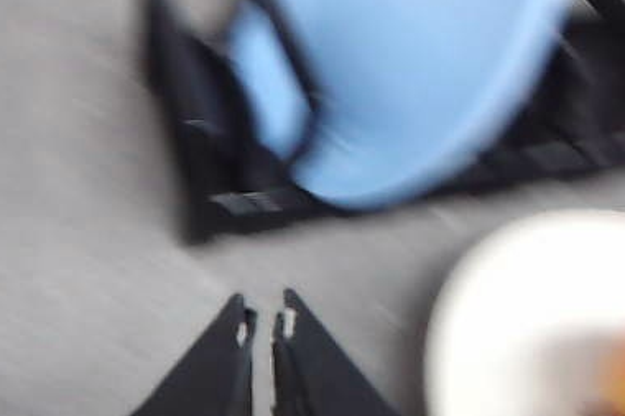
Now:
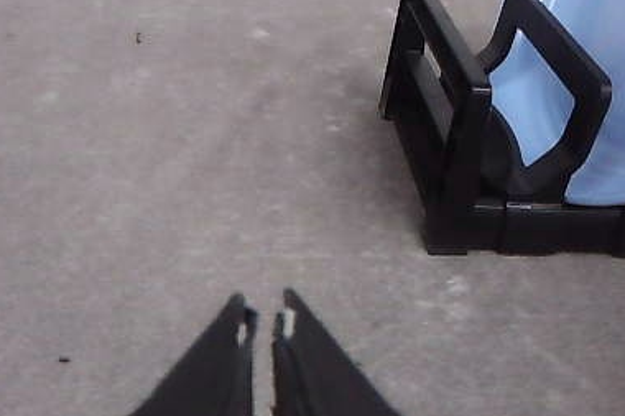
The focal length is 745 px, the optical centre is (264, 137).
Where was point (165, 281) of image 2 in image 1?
out of view
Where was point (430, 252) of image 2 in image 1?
[184, 249]
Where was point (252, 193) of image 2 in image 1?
[4, 209]
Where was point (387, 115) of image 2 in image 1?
[141, 80]
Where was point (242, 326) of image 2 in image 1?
on the gripper
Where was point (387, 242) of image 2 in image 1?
[143, 246]
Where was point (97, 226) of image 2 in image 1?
out of view
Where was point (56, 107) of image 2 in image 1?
out of view
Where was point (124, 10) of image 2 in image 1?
out of view
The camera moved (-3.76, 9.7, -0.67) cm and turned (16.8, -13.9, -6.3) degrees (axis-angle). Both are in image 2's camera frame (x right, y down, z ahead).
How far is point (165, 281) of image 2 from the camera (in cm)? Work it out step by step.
Same point in image 1: out of view, so can't triangulate
Estimated depth: about 28.6 cm
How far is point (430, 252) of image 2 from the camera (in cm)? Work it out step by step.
Same point in image 1: (184, 249)
Lens distortion: small
Corrected for the turn = (184, 249) rotated by (-16.8, 13.9, 6.3) degrees = (342, 491)
Shift in y = 491 - 252 = 239 px
Pixels from centre = 491 - 137 = 354 px
Depth = (focal length * move down - pixels from centre * move ahead) / shift = (745 * 9.7 - 354 * (-0.67)) / 239 = (7226.5 - (-237.18)) / 239 = 7463.68 / 239 = 31.2 cm
